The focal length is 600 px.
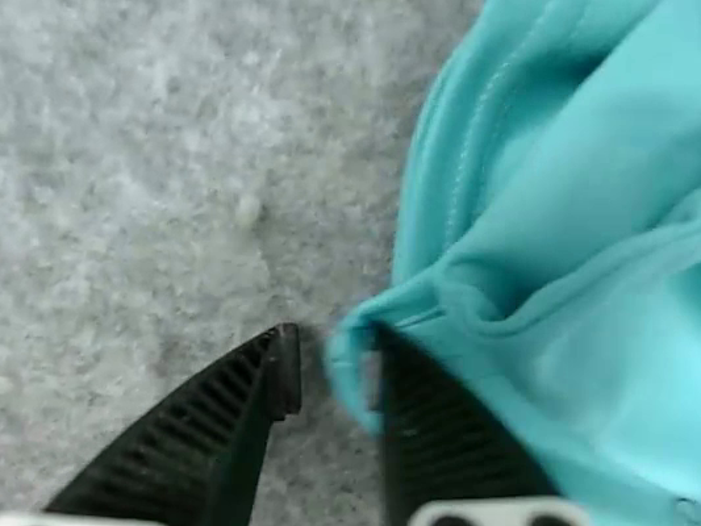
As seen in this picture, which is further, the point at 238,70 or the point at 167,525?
the point at 238,70

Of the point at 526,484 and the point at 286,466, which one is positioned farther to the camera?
the point at 286,466

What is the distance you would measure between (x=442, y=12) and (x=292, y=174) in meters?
0.045

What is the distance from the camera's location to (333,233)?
5.12 inches

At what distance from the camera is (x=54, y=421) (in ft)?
0.415

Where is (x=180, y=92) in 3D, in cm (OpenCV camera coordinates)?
(-3.3, -3.4, 11.6)

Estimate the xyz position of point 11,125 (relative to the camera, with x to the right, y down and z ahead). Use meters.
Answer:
(-0.064, -0.026, 0.110)

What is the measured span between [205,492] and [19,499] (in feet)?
0.227

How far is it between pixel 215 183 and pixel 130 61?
0.028m

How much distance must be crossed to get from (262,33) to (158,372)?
0.074 metres

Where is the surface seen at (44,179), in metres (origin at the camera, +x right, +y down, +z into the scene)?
(-0.060, -0.016, 0.114)

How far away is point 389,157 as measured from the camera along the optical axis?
0.129 metres

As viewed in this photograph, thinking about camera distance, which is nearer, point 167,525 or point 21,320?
point 167,525

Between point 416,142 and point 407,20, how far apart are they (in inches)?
0.98

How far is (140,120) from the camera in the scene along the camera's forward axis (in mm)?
115

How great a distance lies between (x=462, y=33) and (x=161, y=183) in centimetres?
7.0

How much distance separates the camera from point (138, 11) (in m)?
0.110

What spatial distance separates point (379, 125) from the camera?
0.126 meters

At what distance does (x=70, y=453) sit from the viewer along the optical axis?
0.423 ft

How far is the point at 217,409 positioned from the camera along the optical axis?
102 millimetres

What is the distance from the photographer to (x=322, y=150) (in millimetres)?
125
